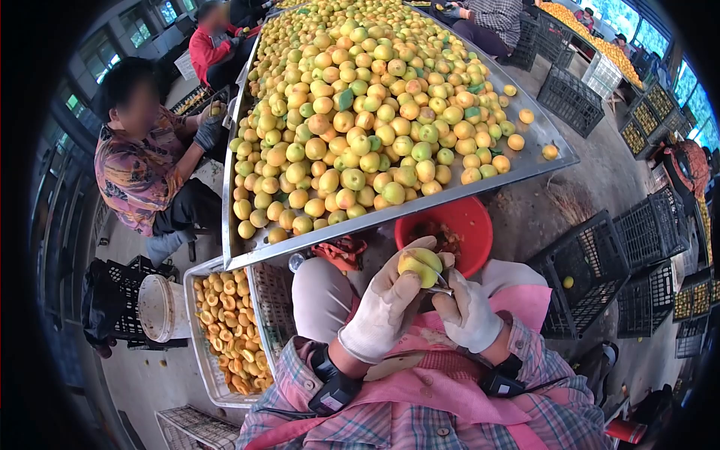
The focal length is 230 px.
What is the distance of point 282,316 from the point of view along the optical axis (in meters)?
0.751

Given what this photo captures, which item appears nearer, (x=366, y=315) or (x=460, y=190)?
(x=366, y=315)

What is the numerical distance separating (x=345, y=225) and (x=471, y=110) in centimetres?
44.2

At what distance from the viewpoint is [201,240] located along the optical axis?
3.174ft

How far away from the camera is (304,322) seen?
0.423 metres

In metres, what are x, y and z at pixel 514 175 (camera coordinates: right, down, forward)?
(0.336, -0.127, 0.491)

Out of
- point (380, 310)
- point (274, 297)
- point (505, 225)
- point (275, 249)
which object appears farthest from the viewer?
point (505, 225)

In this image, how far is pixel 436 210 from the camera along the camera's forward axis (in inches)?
33.28

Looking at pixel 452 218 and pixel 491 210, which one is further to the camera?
pixel 491 210

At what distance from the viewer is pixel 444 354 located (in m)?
0.340

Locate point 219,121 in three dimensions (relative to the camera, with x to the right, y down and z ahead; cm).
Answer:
(-53.8, -35.7, 58.2)

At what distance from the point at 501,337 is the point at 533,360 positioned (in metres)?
0.074

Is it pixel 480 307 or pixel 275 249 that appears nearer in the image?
pixel 480 307

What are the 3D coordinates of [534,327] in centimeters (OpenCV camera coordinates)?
(31.2, 20.2, 35.0)

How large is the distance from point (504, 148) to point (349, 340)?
633mm

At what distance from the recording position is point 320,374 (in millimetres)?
233

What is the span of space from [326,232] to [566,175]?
1297 mm

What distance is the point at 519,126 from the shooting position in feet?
1.990

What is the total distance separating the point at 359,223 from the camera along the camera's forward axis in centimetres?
46.5

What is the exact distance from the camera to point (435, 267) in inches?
8.96

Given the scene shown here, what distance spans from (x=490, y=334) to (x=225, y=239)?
0.572m

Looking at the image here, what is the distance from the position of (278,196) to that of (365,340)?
0.459 m

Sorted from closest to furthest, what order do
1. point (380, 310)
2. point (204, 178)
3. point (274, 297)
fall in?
point (380, 310), point (274, 297), point (204, 178)
